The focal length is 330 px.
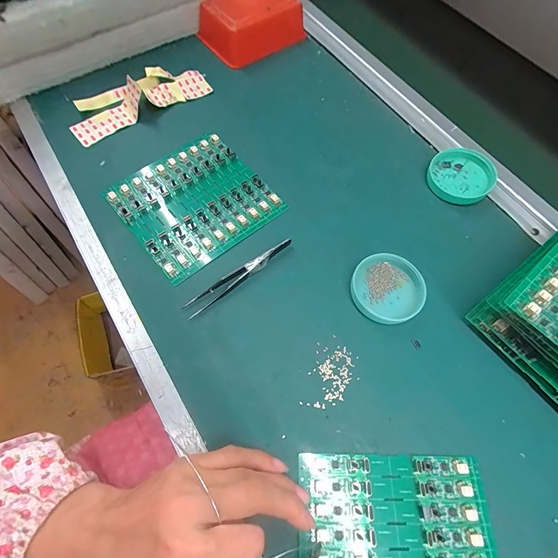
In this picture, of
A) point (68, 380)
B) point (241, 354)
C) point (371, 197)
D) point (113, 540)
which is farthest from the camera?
point (68, 380)

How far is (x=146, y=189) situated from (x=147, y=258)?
8.2cm

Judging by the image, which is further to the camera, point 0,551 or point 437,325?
point 437,325

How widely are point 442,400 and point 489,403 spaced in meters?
0.037

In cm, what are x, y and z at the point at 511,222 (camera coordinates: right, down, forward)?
(24.4, -5.9, 34.2)

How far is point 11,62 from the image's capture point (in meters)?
0.372

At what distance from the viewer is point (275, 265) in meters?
0.312

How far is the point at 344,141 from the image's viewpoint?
393 mm

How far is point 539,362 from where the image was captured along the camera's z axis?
25.8 cm

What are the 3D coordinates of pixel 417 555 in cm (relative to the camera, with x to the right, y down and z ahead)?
(9.4, 18.7, 22.1)

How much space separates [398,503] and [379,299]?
0.512 feet

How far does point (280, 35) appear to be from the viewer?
1.456 feet

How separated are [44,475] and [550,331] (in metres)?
0.371

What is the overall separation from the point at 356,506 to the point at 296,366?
0.347ft

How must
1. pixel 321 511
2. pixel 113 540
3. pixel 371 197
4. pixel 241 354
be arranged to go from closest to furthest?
pixel 113 540 < pixel 321 511 < pixel 241 354 < pixel 371 197

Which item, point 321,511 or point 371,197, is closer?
point 321,511

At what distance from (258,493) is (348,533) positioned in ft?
0.258

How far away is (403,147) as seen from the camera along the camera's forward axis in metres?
0.388

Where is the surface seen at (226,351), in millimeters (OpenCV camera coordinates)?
(-45, 62, 277)

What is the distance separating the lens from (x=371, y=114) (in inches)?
16.15

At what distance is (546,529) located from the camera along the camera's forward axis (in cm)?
23.4

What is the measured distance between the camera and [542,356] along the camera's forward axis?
25.2 cm

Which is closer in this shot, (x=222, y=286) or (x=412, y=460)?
(x=412, y=460)
